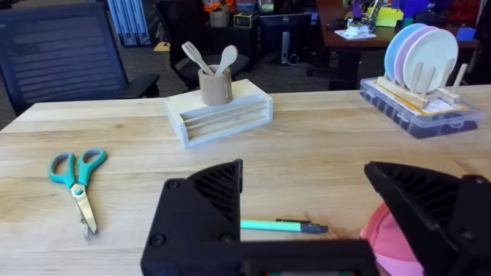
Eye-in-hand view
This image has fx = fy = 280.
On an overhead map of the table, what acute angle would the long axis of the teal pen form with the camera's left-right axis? about 5 degrees
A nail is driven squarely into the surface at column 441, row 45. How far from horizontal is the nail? about 10 degrees
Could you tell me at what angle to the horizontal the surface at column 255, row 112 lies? about 74 degrees
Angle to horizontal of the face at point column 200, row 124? about 86 degrees
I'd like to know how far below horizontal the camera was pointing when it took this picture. about 34 degrees
